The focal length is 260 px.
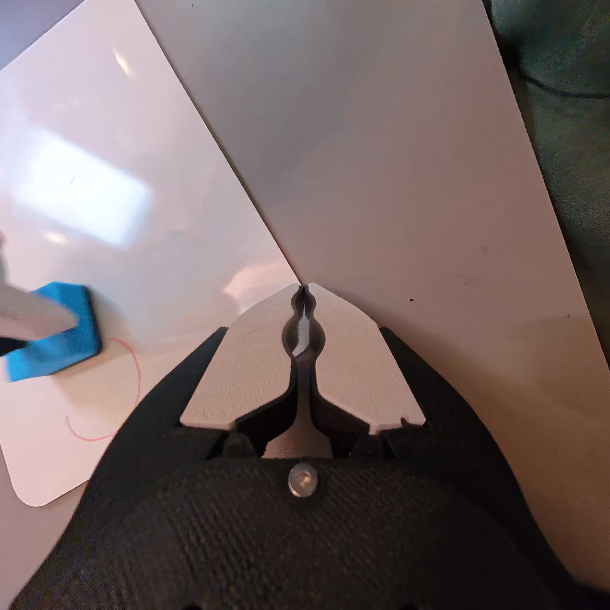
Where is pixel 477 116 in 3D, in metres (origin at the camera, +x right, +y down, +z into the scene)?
(0.095, -0.104, 0.142)

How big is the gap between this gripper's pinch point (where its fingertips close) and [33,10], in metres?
0.335

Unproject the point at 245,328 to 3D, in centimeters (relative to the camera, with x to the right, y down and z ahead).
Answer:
(-2.2, 0.9, 9.6)

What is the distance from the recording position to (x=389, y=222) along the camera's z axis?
0.145m

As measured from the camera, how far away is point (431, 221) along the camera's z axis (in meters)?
0.141

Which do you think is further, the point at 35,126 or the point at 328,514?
the point at 35,126

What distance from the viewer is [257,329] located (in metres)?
0.095

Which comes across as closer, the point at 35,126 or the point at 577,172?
the point at 577,172

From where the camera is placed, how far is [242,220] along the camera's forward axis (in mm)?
161

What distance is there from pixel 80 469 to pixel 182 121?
0.782 feet

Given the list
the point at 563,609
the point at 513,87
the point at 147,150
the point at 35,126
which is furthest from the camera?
the point at 35,126

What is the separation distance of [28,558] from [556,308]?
1.122 ft

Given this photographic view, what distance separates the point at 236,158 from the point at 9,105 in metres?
0.210

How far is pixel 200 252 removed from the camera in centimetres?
16.3

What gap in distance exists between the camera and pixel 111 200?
0.179 metres

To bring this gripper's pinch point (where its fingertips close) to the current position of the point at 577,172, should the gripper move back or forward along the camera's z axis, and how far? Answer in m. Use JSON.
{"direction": "back", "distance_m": 0.021}

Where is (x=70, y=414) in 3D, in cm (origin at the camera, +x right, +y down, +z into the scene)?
(-15.4, 7.2, 16.8)

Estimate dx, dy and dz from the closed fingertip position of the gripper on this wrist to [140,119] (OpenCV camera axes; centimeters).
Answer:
(-11.7, -12.3, 3.8)

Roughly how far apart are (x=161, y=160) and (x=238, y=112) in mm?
62

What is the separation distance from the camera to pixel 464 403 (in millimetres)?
69

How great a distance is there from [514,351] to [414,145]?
12.3 centimetres

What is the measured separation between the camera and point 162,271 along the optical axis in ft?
0.547

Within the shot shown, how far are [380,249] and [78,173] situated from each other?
0.223 meters

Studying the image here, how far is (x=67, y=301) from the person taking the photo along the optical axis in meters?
0.158

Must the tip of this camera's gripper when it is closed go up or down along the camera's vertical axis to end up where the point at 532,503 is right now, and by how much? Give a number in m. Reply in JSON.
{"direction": "down", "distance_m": 0.102}

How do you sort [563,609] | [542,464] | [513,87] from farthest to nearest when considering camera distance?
1. [513,87]
2. [542,464]
3. [563,609]

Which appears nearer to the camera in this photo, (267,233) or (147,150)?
(267,233)
